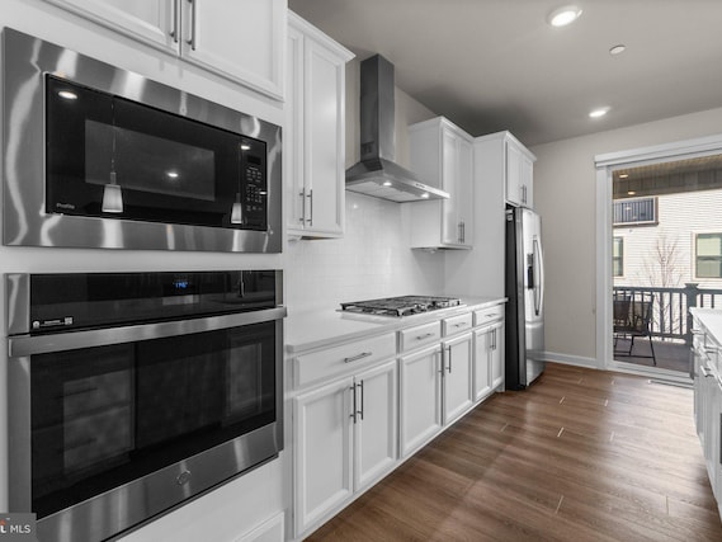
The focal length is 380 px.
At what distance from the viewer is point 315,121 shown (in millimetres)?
1998

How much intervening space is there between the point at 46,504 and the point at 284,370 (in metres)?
0.77

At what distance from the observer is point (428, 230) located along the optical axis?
337cm

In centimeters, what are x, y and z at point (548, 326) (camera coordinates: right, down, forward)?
(234, 70, 478)

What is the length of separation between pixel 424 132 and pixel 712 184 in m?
3.10

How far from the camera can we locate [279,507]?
4.66ft

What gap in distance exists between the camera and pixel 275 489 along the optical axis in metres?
1.41

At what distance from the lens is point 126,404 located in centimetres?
98

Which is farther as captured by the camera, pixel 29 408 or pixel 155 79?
pixel 155 79

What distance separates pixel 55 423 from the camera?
0.85m

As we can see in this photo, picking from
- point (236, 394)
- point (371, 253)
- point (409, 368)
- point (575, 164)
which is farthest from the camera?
point (575, 164)

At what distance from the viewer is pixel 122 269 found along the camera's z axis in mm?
979

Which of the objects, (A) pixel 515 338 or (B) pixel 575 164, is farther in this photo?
(B) pixel 575 164

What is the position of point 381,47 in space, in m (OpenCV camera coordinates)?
(0.14, -1.60, 2.72)

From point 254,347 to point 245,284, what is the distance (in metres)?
0.22

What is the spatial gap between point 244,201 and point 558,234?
4440mm

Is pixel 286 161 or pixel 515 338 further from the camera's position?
pixel 515 338

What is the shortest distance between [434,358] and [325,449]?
1072mm

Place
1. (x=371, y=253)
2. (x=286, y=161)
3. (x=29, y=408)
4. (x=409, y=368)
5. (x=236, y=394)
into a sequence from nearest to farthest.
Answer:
(x=29, y=408) → (x=236, y=394) → (x=286, y=161) → (x=409, y=368) → (x=371, y=253)

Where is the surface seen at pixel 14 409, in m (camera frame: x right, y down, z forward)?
(-0.74, 0.30, 0.80)

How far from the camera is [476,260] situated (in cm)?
382

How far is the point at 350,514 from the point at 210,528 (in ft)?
2.95

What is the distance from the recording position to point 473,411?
316 cm
